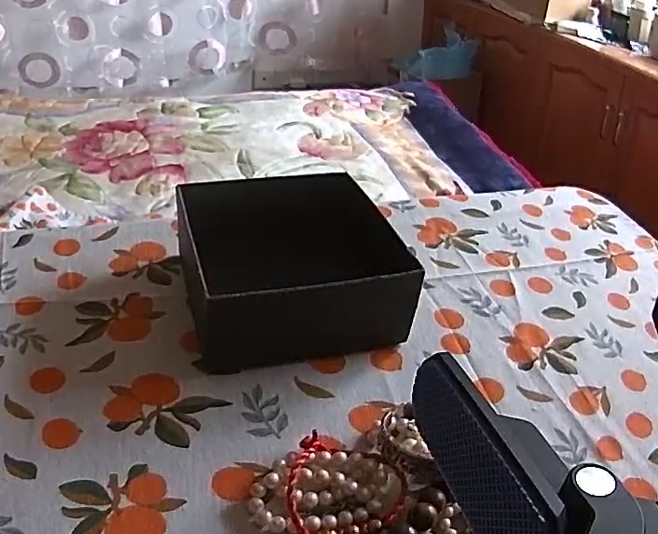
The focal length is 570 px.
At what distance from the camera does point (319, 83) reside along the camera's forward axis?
7.410 ft

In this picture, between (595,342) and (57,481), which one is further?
(595,342)

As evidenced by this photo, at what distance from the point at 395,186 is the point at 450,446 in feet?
3.447

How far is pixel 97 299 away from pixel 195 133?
961mm

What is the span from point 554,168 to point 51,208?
1516 mm

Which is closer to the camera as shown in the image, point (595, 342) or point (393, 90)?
point (595, 342)

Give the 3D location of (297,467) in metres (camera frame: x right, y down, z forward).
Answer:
(-0.011, 0.094, 0.260)

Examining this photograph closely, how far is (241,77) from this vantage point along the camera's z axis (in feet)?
7.162

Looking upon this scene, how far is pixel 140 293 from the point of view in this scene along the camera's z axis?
1.210 ft

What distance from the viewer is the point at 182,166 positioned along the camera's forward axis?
1.115 m

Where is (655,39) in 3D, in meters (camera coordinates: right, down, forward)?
(1.106, -0.665, 1.539)

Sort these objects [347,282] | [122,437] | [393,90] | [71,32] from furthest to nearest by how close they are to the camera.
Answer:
[71,32], [393,90], [347,282], [122,437]

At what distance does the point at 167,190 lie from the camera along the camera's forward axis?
1036 millimetres

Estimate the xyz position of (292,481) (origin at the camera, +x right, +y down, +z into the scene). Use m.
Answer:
(-0.013, 0.098, 0.250)

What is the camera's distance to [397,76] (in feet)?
6.977

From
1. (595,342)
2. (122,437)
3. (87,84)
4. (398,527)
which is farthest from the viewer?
(87,84)

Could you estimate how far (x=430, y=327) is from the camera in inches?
14.81

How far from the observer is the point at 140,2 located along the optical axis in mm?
1867

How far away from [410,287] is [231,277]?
0.132 metres

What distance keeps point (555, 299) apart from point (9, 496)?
14.92 inches

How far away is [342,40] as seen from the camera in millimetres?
2199

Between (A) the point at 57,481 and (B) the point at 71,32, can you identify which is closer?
(A) the point at 57,481

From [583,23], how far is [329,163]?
3.765 ft
